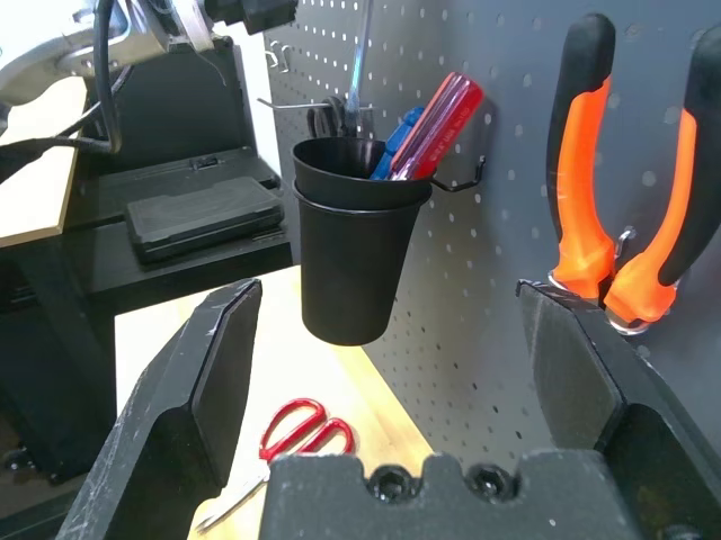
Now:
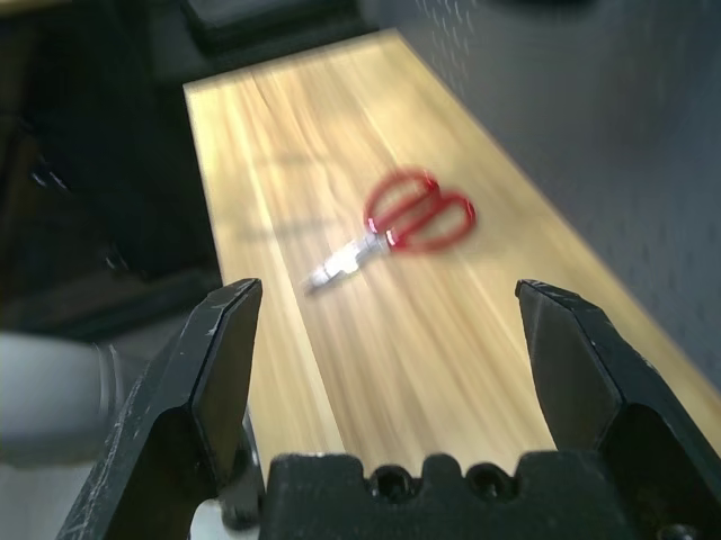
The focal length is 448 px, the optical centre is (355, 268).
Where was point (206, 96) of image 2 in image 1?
[133, 324]
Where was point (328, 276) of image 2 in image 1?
[220, 512]
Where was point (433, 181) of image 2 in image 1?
[321, 410]
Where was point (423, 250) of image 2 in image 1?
hidden
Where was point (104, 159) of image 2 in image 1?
[29, 363]
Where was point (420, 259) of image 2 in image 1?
hidden
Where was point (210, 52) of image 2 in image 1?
[147, 266]
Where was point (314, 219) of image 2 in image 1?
hidden
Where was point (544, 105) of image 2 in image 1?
[399, 353]
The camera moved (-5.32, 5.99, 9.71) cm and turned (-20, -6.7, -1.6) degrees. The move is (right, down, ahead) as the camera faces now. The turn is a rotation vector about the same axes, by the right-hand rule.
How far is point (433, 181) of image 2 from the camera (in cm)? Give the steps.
Same point in image 1: (321, 410)
Lens distortion: small
Without the rotation = (321, 410) rotated by (20, 6.7, 1.6) degrees = (373, 249)
Disparity in y = 249 − 181 = 68 px
Pixels from centre = 249 − 268 = -19 px
Depth = (focal length × move down − pixels from centre × move ahead) / disparity = (448 × 5.99 − (-19) × 9.71) / 68 = (2683.52 − (-184.49)) / 68 = 2868.01 / 68 = 42.2 cm
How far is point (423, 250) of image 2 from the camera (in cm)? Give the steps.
Same point in image 1: hidden, so can't triangulate
Depth by eye ≈ 37.7 cm
